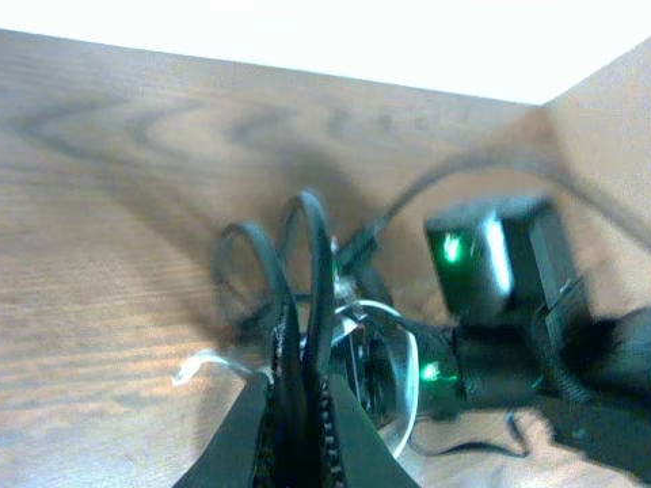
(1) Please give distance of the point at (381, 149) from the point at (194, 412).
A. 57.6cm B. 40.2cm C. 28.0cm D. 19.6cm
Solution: B.
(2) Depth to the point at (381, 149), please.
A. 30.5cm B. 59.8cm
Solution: B.
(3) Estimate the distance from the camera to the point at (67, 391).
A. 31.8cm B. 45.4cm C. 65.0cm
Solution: A.
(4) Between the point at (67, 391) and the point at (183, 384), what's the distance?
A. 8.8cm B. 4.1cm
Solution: A.
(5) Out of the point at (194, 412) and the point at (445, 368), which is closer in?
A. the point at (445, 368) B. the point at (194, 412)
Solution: A.
